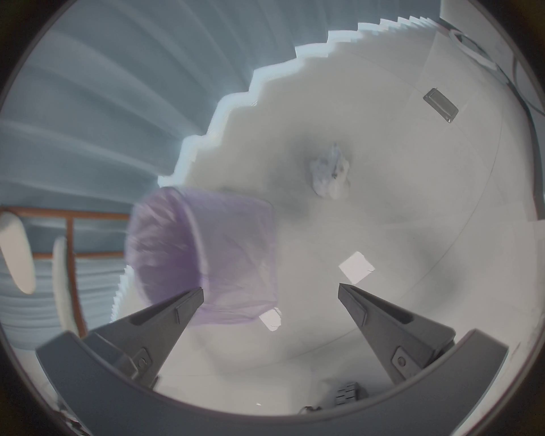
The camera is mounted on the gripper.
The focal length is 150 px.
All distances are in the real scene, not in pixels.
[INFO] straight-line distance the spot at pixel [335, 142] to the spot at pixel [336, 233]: 241 millimetres
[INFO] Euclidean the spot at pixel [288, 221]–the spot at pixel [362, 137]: 305 millimetres
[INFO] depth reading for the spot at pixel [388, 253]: 291 millimetres
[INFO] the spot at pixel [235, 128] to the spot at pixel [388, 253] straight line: 613 millimetres
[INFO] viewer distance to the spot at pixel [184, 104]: 346 millimetres
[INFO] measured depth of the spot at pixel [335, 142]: 352 millimetres
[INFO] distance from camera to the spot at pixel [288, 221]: 387 millimetres
